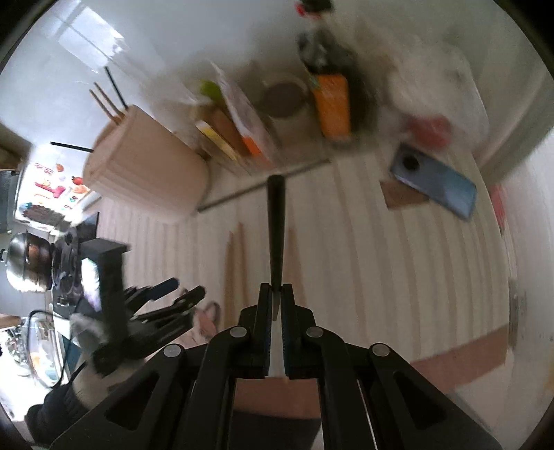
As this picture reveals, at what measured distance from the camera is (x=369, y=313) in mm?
222

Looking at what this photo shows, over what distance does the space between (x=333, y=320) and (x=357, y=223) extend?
4.76 inches

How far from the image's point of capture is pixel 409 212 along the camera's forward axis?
231mm

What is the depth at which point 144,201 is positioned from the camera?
0.289 metres

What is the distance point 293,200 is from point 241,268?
0.117 meters

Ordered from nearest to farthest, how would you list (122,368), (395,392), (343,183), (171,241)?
(395,392), (122,368), (343,183), (171,241)

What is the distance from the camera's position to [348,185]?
0.865 feet

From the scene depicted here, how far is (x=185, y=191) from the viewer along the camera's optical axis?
33.4cm

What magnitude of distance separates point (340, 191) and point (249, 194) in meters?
0.138

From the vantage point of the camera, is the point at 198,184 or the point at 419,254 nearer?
the point at 419,254

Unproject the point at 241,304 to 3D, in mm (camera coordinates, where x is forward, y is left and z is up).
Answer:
(277, 49, -94)

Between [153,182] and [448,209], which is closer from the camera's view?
[448,209]

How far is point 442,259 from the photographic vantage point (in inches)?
8.01

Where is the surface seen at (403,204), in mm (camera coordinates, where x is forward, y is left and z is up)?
(236, -161, 39)

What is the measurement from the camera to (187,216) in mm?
353

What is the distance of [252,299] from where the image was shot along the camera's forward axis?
0.895 ft

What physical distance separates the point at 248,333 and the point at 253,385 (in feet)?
0.809

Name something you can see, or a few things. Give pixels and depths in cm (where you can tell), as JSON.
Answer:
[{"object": "holder", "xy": [145, 173], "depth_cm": 26.0}, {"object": "black chopstick", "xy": [277, 228]}, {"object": "blue phone", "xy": [432, 183]}, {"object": "pot", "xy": [28, 263]}]
